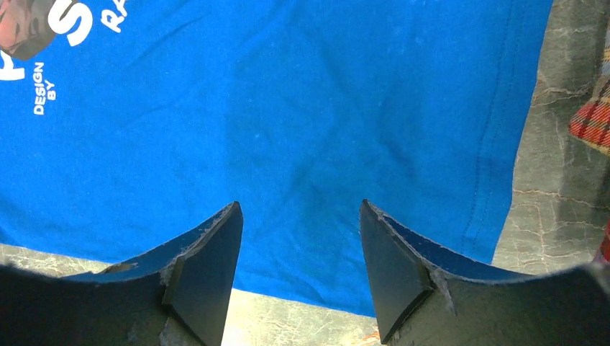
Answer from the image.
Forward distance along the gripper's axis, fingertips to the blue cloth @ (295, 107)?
around 0.070 m
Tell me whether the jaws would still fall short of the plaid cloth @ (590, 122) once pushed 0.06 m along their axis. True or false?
false
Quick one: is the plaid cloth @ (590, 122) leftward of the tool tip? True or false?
false
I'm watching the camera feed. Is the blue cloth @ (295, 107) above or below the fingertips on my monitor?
above
